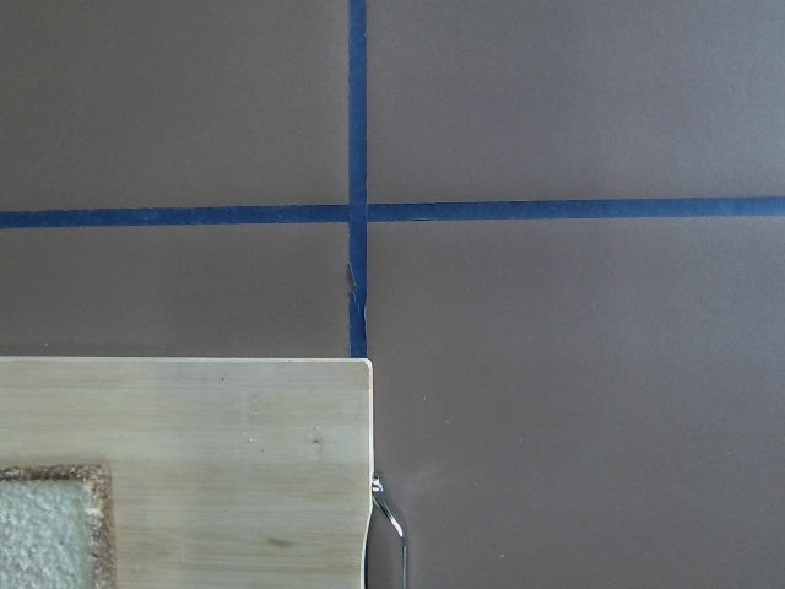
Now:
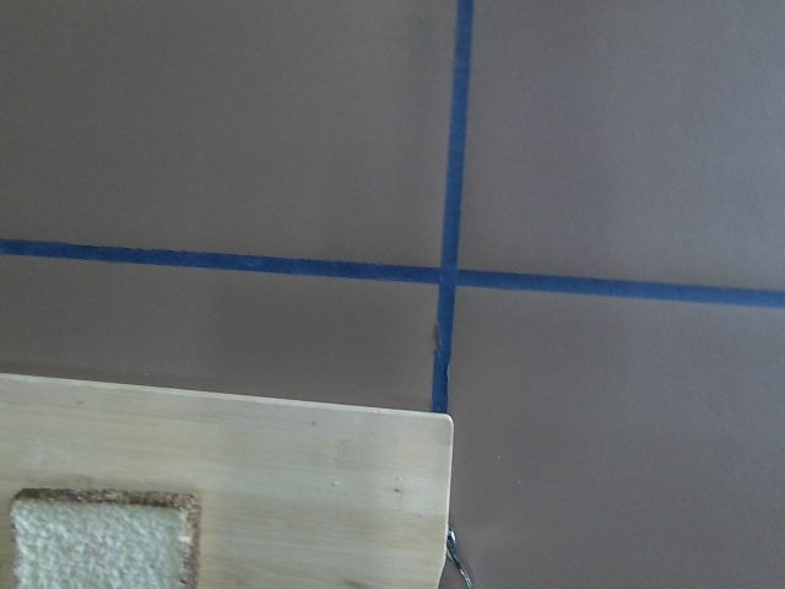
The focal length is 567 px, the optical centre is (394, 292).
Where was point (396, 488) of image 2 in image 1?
[315, 439]
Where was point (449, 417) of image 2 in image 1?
[367, 361]
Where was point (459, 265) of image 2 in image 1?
[369, 200]
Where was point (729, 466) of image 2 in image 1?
[665, 389]
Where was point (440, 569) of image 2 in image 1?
[368, 519]
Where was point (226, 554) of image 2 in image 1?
[141, 523]
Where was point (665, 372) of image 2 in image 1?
[592, 295]
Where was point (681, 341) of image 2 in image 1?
[607, 261]
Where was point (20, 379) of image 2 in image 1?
out of view
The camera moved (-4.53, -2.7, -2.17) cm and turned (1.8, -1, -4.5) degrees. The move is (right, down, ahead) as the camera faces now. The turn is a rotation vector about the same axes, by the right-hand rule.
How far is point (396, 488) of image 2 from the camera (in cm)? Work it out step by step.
Same point in image 1: (315, 439)
Lens distortion: small
With the camera's turn undone = (315, 439) rotated by (-1.8, 1, 4.5) degrees = (312, 451)
Disparity in x = 312 - 396 = -84 px
Pixels from centre = 312 - 394 = -82 px
Depth = (focal length * move right - pixels from centre * move ahead) / disparity = (567 * (-4.53) - (-82) * (-2.17)) / (-84) = (-2568.51 - 177.94) / (-84) = -2746.45 / (-84) = 32.7 cm
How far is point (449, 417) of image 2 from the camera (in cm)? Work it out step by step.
Same point in image 1: (367, 361)
Lens distortion: small
With the camera's turn undone = (367, 361) rotated by (-1.8, 1, 4.5) degrees = (371, 377)
Disparity in x = 371 - 449 = -78 px
Pixels from centre = 371 - 394 = -23 px
Depth = (focal length * move right - pixels from centre * move ahead) / disparity = (567 * (-4.53) - (-23) * (-2.17)) / (-78) = (-2568.51 - 49.91) / (-78) = -2618.42 / (-78) = 33.6 cm
